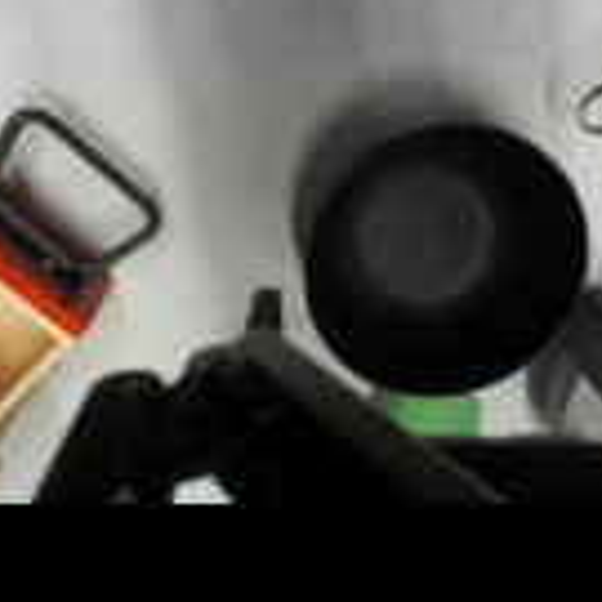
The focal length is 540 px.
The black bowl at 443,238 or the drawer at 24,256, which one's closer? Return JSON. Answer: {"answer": "drawer"}
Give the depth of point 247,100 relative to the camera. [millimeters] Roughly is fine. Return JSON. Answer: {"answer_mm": 334}
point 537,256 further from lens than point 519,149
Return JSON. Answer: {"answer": true}
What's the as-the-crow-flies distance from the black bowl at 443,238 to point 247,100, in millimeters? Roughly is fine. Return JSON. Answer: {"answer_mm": 166}
